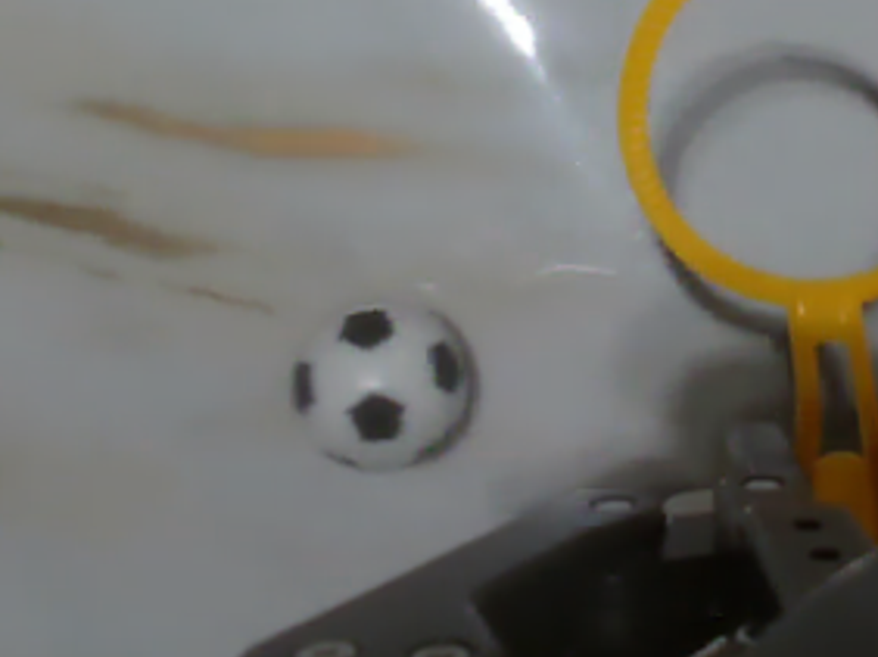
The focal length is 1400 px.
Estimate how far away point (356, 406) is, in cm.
27.2
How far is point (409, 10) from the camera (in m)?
0.307
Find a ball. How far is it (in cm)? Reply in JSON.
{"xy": [384, 381], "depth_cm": 27.3}
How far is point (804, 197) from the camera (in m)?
0.306
